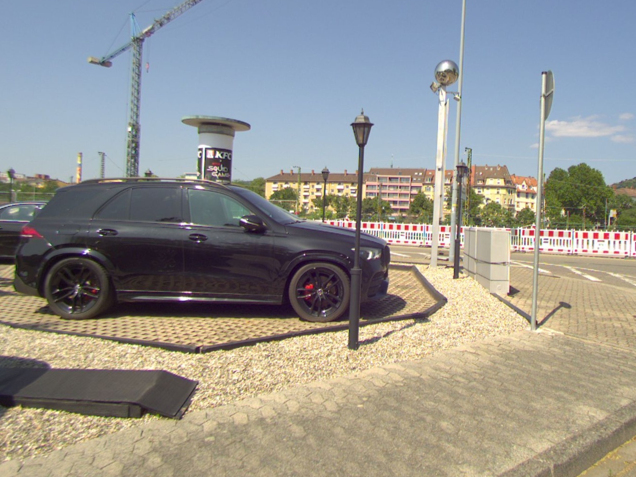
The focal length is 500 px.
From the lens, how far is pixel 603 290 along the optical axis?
33.5 feet

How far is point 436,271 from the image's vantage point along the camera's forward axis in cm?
1060

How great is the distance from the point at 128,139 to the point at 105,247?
71.3 m

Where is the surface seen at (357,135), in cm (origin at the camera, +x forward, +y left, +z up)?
(487, -40, 99)

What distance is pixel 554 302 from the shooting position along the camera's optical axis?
25.6 feet

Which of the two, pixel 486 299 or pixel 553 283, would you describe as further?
pixel 553 283

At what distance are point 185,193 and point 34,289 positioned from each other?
2128mm

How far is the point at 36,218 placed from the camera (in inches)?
266

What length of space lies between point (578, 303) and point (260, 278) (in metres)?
5.31

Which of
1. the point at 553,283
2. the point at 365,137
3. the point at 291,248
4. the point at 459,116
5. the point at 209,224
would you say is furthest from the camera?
the point at 459,116

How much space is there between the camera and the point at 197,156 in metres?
18.1

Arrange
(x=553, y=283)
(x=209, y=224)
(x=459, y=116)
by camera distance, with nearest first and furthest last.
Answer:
1. (x=209, y=224)
2. (x=553, y=283)
3. (x=459, y=116)

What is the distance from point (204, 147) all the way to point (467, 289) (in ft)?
39.9

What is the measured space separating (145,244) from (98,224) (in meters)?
0.67

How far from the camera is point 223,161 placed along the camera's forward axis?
18.1 m

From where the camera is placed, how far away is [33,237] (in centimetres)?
664

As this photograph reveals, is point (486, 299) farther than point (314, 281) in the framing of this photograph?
Yes

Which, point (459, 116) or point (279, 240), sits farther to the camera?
point (459, 116)

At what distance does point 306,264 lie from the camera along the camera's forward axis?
6.26 meters

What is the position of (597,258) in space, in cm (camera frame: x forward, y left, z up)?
(1834, -1084, -78)

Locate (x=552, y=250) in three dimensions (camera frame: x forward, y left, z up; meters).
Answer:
(20.35, -10.01, -0.49)

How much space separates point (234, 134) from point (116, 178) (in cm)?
1194

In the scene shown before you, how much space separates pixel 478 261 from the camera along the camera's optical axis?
9.42 meters
